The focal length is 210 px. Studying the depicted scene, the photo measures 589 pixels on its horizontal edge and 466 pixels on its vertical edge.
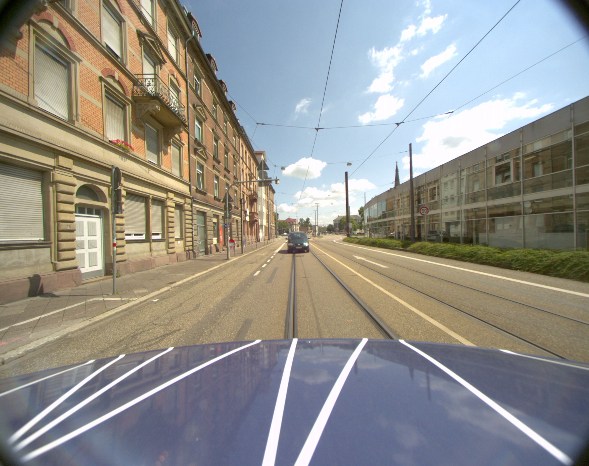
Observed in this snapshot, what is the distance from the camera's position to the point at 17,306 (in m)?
4.93

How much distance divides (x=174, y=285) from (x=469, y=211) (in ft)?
66.3

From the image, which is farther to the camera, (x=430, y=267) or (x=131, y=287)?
(x=430, y=267)

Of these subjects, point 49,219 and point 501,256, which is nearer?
point 49,219

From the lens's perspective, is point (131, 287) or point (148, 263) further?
point (148, 263)

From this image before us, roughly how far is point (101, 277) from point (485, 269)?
1482cm

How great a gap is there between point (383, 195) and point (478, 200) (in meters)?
15.9

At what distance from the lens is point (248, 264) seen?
11.8m

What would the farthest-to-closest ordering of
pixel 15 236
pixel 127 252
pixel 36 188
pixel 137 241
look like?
pixel 137 241
pixel 127 252
pixel 36 188
pixel 15 236

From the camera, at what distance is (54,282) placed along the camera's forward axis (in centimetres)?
578

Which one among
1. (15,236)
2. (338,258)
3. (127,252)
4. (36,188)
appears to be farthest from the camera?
(338,258)

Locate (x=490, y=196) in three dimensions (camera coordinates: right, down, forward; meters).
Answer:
(12.89, -2.54, 13.66)

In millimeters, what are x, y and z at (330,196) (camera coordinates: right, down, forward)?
(3719, -4204, 22355)

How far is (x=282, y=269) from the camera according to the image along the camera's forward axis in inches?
375

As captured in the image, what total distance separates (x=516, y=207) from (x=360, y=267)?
39.5ft

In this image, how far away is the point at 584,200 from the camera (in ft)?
32.9

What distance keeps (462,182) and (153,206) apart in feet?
69.1

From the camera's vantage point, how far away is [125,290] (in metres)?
6.53

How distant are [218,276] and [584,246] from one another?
1668cm

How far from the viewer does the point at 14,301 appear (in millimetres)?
4931

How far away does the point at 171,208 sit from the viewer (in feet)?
37.3

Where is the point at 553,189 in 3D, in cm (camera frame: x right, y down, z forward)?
(1289, -228, 1034)

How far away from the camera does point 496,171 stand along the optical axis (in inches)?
625
